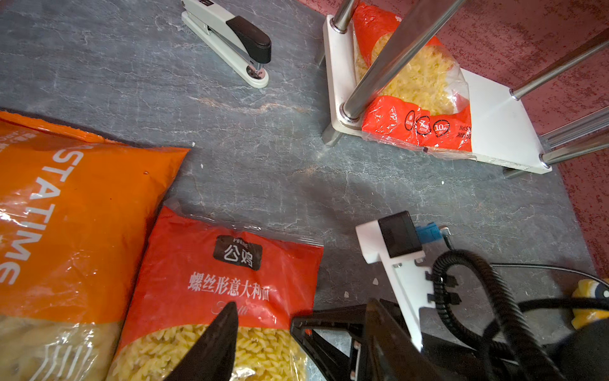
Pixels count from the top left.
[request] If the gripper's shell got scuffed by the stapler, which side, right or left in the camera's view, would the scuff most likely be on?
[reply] left
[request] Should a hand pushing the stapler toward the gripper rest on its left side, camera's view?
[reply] yes
